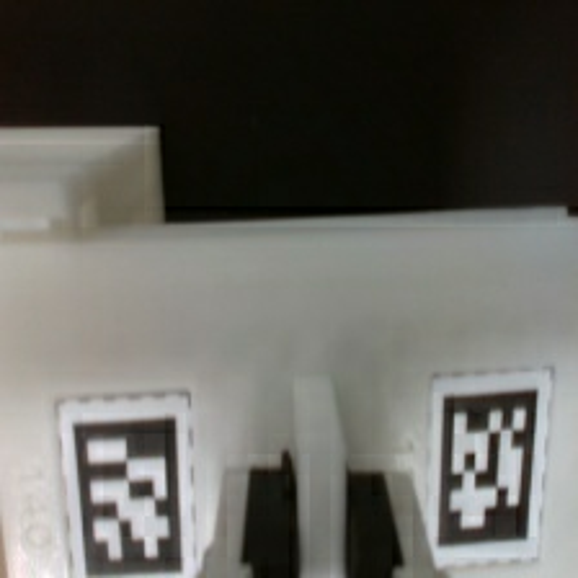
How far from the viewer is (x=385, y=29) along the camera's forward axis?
0.12 meters

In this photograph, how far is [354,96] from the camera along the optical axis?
12.8 centimetres

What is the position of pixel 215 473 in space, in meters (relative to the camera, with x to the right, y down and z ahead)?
(-0.016, 0.021, 0.082)

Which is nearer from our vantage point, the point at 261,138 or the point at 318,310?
the point at 318,310

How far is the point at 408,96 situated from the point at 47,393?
107mm

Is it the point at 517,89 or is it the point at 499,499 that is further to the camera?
the point at 517,89

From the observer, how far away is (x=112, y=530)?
8.3 cm

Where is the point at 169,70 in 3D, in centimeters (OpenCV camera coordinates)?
(-3.8, -3.7, 12.6)

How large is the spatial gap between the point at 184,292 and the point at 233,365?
0.040 ft

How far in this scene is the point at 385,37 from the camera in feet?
0.41

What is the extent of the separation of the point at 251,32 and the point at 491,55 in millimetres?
74

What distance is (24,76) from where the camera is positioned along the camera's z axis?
126mm

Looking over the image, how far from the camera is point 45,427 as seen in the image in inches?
3.14

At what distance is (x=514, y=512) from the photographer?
8.5cm

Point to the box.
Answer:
[285,298]

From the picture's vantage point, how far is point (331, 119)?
0.425ft

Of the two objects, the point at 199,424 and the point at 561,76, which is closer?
the point at 199,424

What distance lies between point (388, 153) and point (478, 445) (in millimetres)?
65
